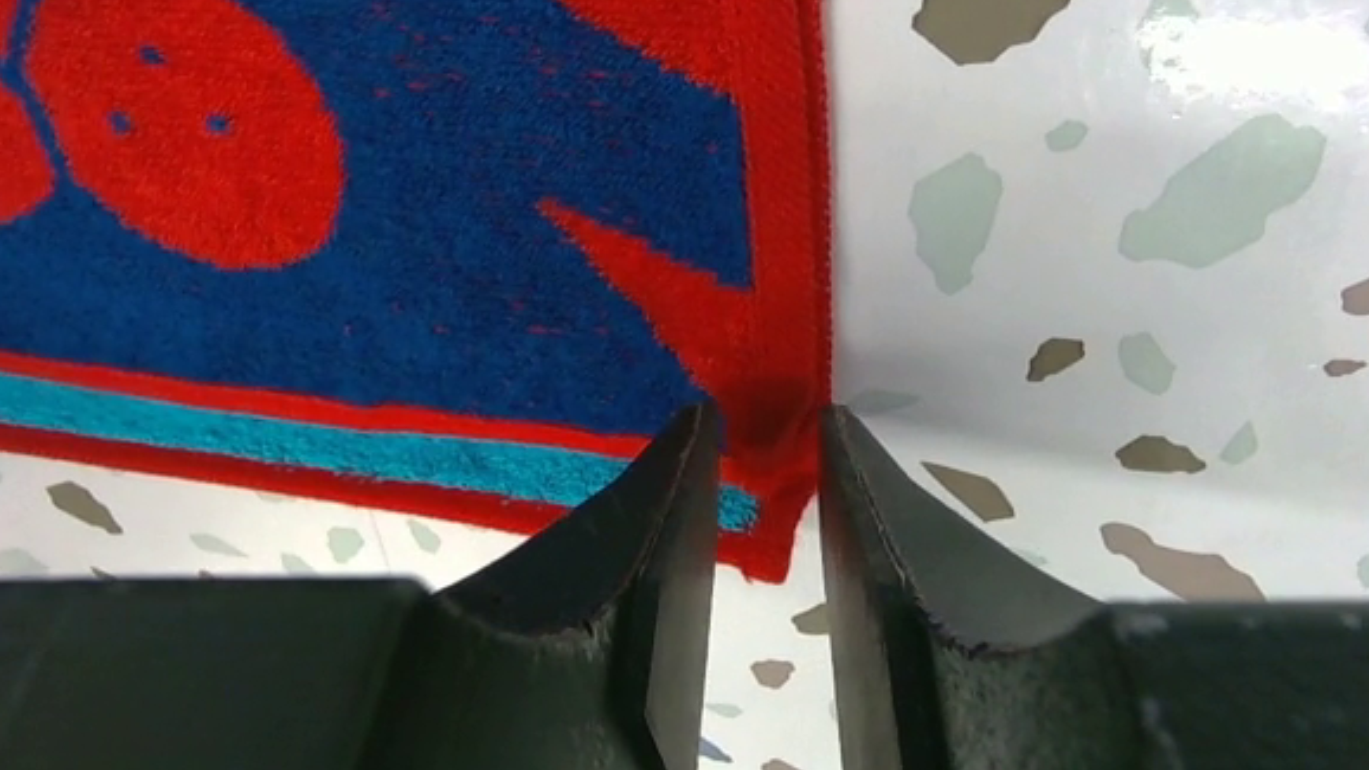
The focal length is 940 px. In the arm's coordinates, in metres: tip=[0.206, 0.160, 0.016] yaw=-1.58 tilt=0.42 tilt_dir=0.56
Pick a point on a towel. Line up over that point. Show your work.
Towel: pixel (415, 129)
Where the gripper would land: (772, 411)
Error right in the image ≈ -0.055 m
Error up in the image ≈ 0.044 m
Image right, in the arm's axes = (cos(yaw), sin(yaw)) = (cos(-1.58), sin(-1.58)) = (-0.009, -1.000)
Image up, in the arm's axes = (-sin(yaw), cos(yaw)) = (1.000, -0.009)
Move = error right × image right + error up × image up = -0.055 × (-0.009, -1.000) + 0.044 × (1.000, -0.009) = (0.044, 0.055) m
Goal = tip + move = (0.206, 0.160) + (0.044, 0.055) = (0.250, 0.215) m
Distance to move = √(0.044² + 0.055²) = 0.070 m
Lined up before the move (within 0.02 m)? 0.070 ≥ 0.02, so no
